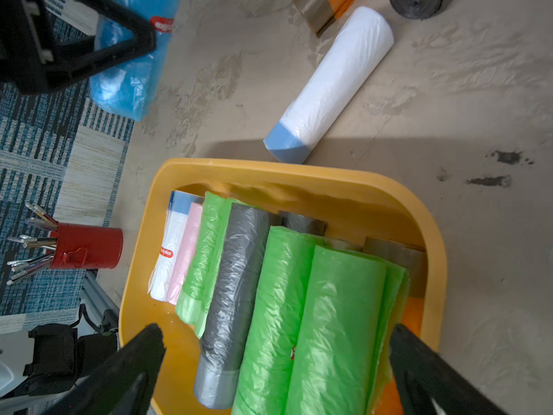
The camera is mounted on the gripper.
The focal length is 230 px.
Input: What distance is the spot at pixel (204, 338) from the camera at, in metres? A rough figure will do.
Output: That's 0.19m.
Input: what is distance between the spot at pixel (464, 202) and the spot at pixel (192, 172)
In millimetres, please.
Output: Estimated: 303mm.
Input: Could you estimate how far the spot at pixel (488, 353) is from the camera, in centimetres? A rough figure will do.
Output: It's 15cm away.
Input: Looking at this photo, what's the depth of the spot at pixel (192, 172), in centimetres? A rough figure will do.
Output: 33cm, roughly.
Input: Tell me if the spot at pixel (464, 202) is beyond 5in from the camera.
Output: yes
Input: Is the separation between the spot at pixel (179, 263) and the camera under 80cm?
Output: yes
